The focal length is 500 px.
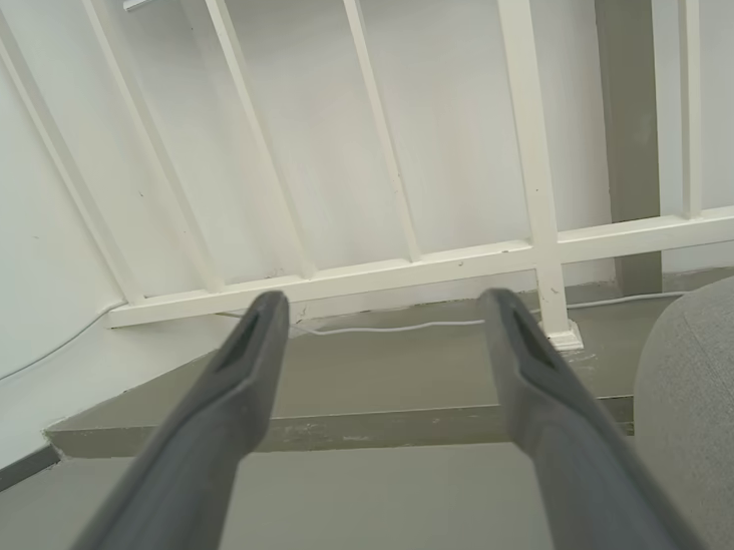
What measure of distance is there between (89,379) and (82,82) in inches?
23.12

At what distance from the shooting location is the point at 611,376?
27.80 inches

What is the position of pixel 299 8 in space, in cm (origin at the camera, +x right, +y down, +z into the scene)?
(-12.5, -49.3, 89.2)

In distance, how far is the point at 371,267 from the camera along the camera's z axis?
0.828 m

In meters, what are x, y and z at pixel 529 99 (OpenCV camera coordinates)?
(0.219, -0.236, 0.653)

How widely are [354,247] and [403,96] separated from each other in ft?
1.105

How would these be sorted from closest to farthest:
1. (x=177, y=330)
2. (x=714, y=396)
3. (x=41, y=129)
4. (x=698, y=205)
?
(x=714, y=396), (x=698, y=205), (x=41, y=129), (x=177, y=330)

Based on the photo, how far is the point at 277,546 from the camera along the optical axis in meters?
0.689

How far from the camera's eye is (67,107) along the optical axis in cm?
87.4

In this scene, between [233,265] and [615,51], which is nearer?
[615,51]

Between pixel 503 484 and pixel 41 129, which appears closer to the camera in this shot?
pixel 503 484

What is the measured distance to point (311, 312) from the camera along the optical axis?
45.03 inches

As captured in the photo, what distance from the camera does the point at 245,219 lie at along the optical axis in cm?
111.3

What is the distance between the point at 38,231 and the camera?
0.900 metres

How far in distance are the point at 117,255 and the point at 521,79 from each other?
0.781m

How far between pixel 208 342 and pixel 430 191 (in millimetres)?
602

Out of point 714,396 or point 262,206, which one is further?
point 262,206

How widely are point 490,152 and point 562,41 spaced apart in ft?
0.730

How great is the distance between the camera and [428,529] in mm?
648

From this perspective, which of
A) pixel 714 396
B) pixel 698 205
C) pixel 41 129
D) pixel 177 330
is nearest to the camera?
pixel 714 396

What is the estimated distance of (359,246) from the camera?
108.3 centimetres

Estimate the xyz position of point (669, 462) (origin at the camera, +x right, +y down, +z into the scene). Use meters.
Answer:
(0.232, 0.144, 0.373)

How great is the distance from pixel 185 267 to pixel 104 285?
15.8 cm
